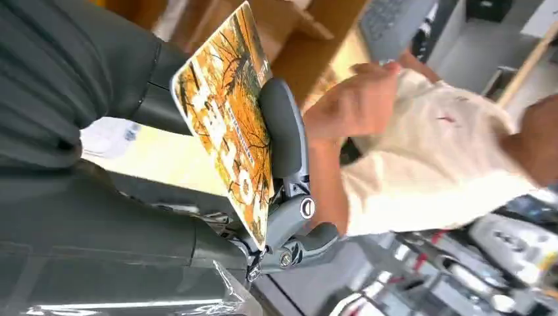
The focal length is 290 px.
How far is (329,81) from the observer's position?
50.0cm
